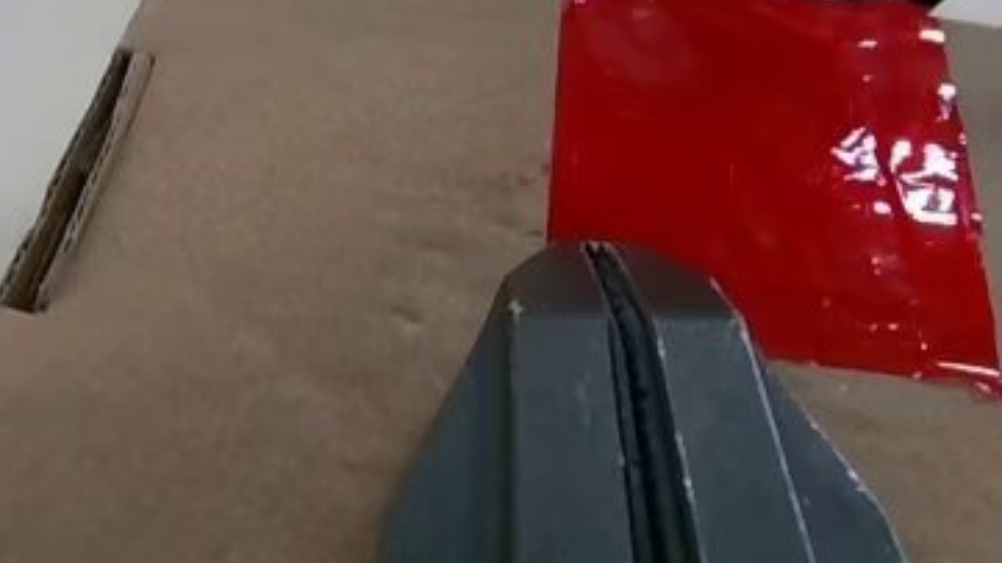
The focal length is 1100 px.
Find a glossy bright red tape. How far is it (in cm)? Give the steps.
Location: (753, 131)
Edges: (555, 134), (974, 199)
Size in pixels = √((974 − 555)² + (199 − 134)²) = 424 px
Real size ≈ 4.7 cm
Distance = focal length × real size / size in pixels = 1100 × 4.7 / 424 = 12.2 cm
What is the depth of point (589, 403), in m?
0.07
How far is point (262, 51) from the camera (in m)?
0.12
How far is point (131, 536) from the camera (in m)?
0.09
